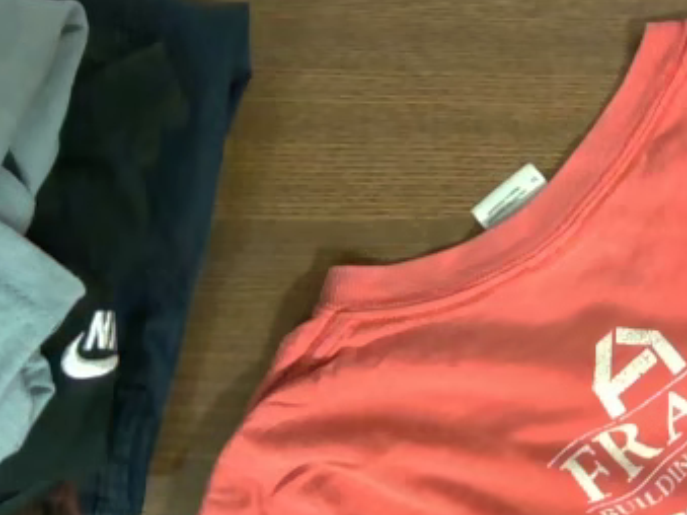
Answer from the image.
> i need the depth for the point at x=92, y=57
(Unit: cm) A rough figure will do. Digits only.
24
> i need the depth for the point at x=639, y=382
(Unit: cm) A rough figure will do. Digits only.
27
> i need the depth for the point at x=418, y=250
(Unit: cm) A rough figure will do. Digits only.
28
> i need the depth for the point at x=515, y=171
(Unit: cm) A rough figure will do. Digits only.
28
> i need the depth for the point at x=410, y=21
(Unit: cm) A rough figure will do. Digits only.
29
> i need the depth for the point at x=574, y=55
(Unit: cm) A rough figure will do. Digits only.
28
